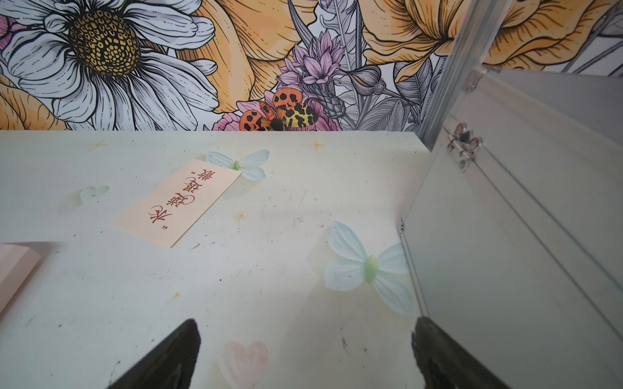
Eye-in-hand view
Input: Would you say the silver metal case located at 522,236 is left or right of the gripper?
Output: Right
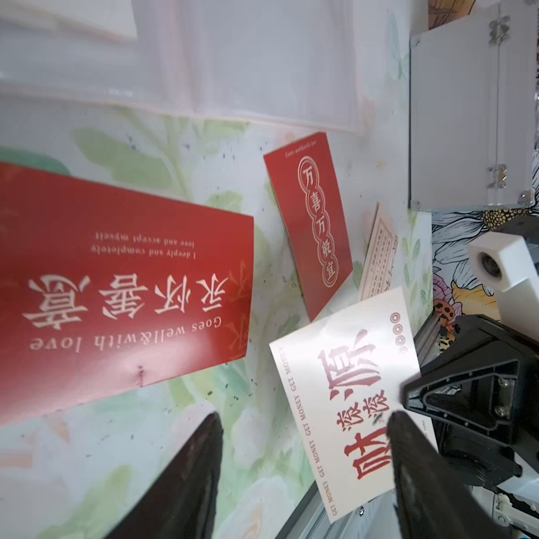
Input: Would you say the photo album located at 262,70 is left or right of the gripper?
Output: Left
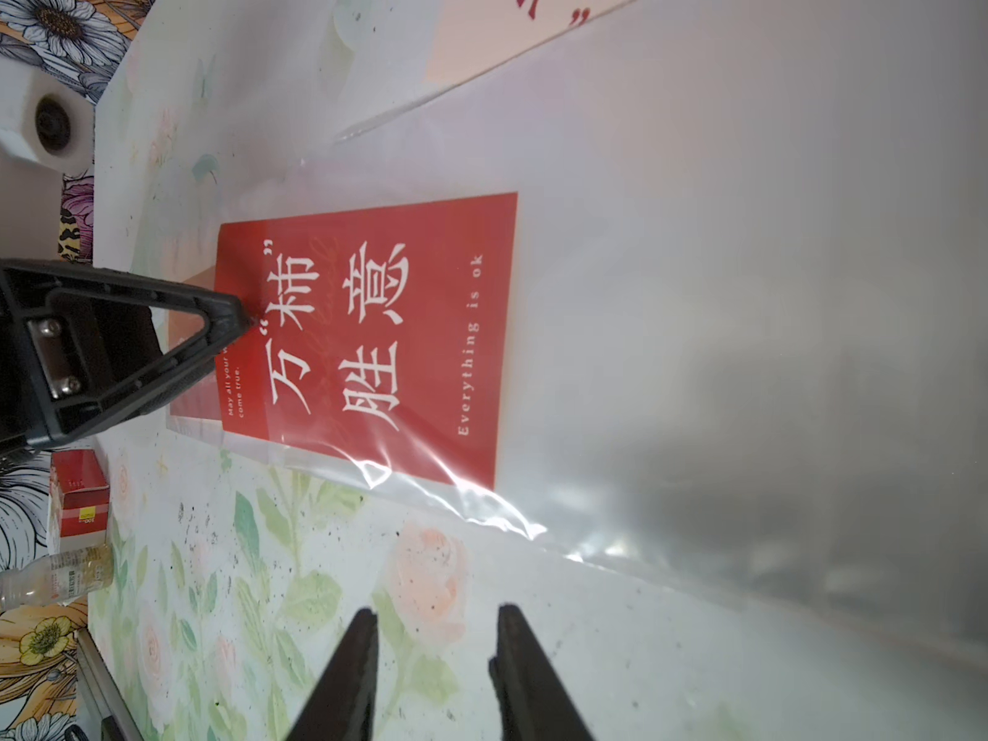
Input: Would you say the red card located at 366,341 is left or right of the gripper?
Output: Left
